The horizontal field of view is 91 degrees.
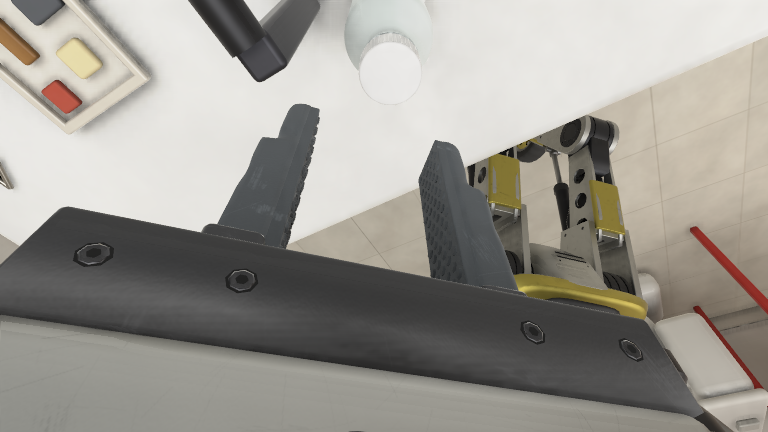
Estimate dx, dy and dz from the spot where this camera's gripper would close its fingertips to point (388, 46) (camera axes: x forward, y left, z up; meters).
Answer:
(0.042, -0.007, 0.058)

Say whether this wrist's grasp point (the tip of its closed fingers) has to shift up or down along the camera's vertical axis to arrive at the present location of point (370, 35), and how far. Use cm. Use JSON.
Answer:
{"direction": "up", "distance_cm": 7.9}

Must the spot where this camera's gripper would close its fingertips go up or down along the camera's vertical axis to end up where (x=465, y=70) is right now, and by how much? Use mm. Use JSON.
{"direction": "up", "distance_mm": 117}

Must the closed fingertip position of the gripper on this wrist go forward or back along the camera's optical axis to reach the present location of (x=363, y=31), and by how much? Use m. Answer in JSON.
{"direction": "forward", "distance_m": 0.080}

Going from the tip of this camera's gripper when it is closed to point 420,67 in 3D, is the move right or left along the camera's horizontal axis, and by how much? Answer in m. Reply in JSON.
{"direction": "right", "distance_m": 0.024}

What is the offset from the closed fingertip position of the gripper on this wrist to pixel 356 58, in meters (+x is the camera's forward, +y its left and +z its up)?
(0.097, 0.013, 0.075)

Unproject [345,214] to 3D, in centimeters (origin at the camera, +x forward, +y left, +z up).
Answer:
(49.6, 5.0, 0.2)

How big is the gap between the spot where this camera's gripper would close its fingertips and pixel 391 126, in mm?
275

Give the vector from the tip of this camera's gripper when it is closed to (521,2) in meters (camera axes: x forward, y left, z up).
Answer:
(0.189, -0.128, 0.163)

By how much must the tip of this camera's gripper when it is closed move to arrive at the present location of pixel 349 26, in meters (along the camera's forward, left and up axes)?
(0.093, 0.017, 0.093)

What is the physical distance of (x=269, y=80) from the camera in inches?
15.08

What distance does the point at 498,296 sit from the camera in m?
0.072

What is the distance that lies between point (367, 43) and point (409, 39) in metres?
0.023

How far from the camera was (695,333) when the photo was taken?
61.62 inches

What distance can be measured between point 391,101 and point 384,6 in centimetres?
6.5

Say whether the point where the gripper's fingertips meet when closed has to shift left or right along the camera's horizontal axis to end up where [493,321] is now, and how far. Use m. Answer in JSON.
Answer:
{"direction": "right", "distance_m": 0.024}

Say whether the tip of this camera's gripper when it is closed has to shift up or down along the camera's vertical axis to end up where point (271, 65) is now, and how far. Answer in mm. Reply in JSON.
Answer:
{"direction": "up", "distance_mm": 59}

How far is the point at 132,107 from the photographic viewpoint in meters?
0.400

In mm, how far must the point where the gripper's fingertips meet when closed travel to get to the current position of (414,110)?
270
